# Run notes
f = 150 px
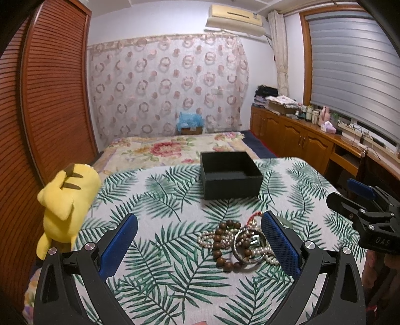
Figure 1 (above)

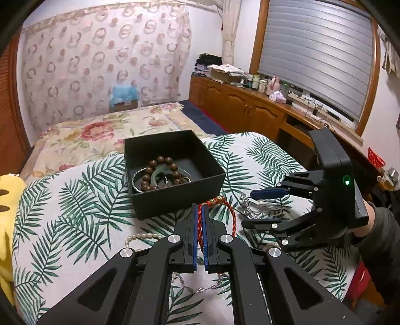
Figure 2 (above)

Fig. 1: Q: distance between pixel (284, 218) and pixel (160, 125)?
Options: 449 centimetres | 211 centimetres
211 centimetres

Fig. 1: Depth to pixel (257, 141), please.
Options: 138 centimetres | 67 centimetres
138 centimetres

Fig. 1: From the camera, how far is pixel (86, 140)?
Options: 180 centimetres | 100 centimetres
100 centimetres

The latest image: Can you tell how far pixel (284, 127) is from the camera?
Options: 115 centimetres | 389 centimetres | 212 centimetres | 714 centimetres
115 centimetres

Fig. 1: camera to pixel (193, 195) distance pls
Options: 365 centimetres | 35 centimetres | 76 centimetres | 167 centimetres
35 centimetres

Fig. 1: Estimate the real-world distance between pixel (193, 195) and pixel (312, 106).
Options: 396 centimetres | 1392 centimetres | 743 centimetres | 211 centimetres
211 centimetres

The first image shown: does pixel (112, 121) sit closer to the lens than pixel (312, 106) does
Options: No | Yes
No

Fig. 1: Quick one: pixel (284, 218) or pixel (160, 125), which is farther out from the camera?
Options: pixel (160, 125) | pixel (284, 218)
pixel (160, 125)

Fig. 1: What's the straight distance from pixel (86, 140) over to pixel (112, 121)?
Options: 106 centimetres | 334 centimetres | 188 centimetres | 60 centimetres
106 centimetres

